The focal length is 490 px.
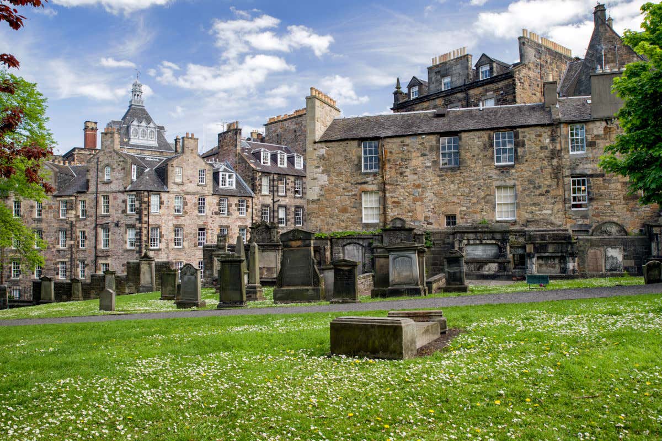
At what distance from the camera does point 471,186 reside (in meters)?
31.1

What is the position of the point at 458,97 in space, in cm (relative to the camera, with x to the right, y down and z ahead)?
(1140, -1096, 4366)

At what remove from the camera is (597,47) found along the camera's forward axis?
37.8 meters

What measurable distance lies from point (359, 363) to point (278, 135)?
56440 mm

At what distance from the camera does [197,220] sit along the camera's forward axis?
4731 centimetres

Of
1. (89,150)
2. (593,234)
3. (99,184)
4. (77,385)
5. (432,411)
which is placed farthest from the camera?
(89,150)

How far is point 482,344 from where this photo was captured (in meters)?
8.36

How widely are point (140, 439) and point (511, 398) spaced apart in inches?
165

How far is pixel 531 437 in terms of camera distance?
16.0 feet

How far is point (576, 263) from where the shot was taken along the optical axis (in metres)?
23.3

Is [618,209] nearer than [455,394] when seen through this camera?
No

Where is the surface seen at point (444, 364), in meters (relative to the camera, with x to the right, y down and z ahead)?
(1.66, 2.12, 7.17)

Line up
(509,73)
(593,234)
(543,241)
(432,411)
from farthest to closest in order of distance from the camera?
(509,73) > (593,234) > (543,241) > (432,411)

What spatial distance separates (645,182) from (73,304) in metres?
26.2

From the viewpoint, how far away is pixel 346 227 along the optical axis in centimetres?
3278

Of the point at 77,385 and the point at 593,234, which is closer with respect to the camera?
the point at 77,385

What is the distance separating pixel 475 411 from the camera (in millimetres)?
5496

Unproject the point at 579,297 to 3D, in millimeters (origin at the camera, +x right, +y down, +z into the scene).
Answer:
(7263, 2249, 14289)

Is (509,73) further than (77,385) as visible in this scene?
Yes

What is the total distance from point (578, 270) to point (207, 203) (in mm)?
34704

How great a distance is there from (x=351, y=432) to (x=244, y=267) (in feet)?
47.7

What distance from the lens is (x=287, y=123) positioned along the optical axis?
200 feet

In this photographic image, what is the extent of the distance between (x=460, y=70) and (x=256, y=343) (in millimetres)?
40814
